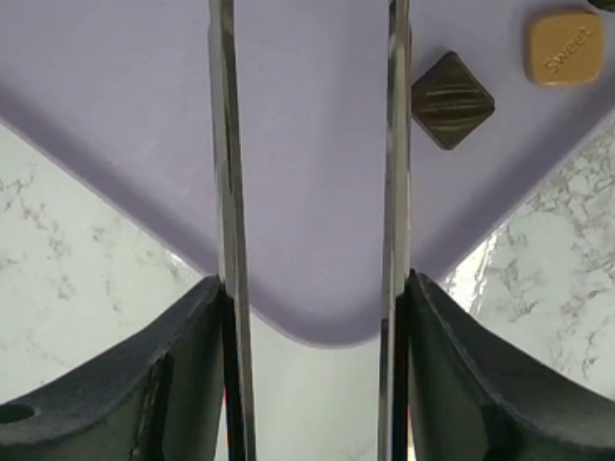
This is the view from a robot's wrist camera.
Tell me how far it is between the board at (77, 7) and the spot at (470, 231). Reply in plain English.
roughly 17.1 centimeters
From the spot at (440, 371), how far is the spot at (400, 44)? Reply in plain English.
My estimate is 15.8 centimeters.
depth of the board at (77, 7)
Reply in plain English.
Close to 23.8 centimeters.
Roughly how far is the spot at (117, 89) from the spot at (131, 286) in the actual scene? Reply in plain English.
Roughly 8.6 centimeters.
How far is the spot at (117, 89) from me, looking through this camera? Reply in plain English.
24.9 centimeters or so.
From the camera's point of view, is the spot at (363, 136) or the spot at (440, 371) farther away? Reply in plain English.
The spot at (363, 136) is further.
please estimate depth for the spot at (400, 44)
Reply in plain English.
The depth is 23.3 centimeters.
